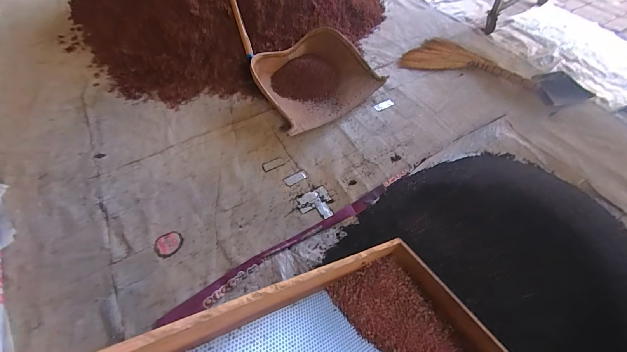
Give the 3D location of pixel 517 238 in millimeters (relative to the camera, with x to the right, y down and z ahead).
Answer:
(749, 230, 1136)

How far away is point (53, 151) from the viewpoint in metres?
1.581

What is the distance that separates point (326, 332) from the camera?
0.690m

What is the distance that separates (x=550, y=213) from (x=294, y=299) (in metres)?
1.075

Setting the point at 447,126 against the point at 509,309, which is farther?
the point at 447,126

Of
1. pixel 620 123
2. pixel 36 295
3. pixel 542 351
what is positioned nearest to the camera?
pixel 542 351

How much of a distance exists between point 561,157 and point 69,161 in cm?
234.5

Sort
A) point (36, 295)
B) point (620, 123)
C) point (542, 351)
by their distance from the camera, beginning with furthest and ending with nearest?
point (620, 123) > point (36, 295) > point (542, 351)

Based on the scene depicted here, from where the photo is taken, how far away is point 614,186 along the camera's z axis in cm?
131.6

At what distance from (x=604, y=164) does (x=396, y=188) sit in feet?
3.085

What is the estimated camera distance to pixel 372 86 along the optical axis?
173.8 cm

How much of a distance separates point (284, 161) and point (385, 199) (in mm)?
513

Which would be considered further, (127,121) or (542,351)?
(127,121)

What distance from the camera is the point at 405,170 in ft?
4.741

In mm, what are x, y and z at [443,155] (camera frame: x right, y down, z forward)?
(620, -99, 1477)

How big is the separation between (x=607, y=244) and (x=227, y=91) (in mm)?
1868

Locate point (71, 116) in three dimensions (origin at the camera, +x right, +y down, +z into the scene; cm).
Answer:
(-134.8, -33.2, 172.2)

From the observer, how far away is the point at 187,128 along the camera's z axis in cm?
170.2

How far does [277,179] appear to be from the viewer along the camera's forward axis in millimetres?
1458

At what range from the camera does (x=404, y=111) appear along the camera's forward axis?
1.661 m

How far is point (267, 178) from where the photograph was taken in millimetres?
1465

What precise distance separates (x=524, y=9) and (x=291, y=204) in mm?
2090

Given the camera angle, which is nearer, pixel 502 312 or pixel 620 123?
pixel 502 312
